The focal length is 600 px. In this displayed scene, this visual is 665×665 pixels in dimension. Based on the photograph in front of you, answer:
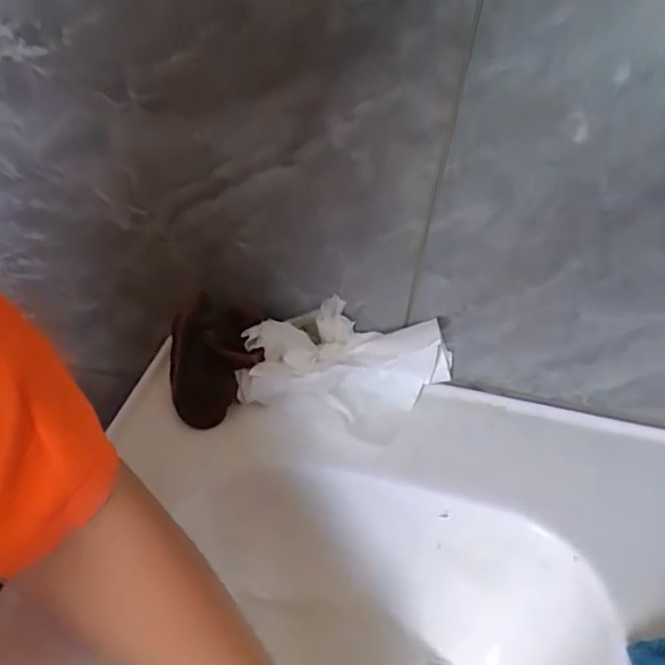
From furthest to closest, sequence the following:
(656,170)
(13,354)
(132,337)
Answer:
(132,337) → (656,170) → (13,354)

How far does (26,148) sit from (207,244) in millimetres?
157

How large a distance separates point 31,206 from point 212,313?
0.577ft

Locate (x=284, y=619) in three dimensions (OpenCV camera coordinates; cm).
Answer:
(-3.6, 21.9, 45.7)

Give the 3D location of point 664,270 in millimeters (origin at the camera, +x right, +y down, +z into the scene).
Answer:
(235, -44, 424)

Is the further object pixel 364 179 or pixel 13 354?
pixel 364 179

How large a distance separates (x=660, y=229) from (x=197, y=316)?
14.01 inches

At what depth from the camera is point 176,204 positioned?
1.562 ft

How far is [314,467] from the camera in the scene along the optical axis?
18.02 inches

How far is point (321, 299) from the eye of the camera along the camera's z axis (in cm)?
50.1

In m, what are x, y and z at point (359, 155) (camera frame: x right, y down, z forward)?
(0.019, -0.124, 0.420)

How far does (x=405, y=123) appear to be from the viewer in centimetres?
40.5

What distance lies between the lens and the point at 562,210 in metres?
0.411

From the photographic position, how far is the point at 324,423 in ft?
1.552

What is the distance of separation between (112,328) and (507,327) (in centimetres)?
35.7

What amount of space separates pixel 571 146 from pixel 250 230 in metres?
0.242

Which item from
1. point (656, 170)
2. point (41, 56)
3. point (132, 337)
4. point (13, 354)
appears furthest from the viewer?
point (132, 337)

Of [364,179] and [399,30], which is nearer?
[399,30]

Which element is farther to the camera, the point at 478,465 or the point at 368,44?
the point at 478,465

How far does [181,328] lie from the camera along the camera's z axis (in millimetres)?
483

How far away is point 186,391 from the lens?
462 mm

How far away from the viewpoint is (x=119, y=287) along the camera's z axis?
0.538 m

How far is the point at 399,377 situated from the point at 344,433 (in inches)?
2.85
